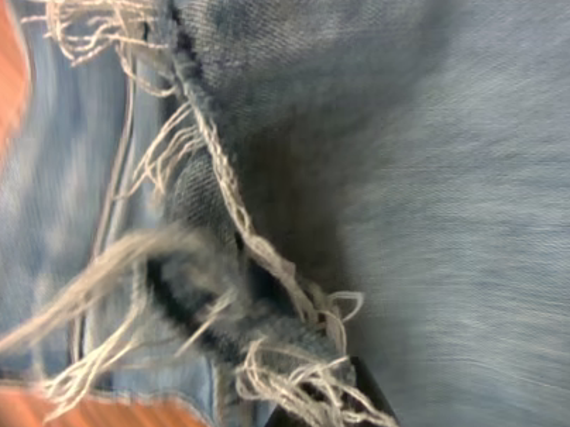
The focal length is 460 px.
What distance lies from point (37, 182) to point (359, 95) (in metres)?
0.141

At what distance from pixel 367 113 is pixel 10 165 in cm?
15.5

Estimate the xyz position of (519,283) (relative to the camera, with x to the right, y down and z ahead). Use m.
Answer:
(0.076, 0.023, 0.141)

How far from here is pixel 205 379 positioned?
0.167m

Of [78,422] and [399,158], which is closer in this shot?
[399,158]

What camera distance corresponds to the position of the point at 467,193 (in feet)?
0.472

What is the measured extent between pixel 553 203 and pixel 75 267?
0.600ft

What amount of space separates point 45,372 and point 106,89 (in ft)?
0.410

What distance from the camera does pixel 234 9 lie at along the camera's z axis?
0.519 ft

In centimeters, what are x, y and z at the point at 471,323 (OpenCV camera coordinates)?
(6.2, 3.7, 14.7)

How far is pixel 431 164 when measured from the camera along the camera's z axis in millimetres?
148

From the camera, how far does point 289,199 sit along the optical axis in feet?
0.547

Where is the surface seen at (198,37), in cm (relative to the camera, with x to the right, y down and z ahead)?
(-3.0, -6.1, 16.2)

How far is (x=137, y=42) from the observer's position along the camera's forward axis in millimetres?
179

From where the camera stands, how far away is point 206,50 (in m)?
0.162

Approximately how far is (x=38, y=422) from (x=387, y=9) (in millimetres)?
225

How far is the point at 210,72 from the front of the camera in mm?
163

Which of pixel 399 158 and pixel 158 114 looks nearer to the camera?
pixel 399 158

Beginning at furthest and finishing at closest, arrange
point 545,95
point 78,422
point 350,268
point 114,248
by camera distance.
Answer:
1. point 78,422
2. point 114,248
3. point 350,268
4. point 545,95

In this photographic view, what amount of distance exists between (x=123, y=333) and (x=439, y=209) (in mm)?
127

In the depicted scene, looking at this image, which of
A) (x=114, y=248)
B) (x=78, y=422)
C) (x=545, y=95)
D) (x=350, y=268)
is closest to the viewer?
(x=545, y=95)

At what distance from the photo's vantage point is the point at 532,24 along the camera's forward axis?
133mm

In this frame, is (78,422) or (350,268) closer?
(350,268)
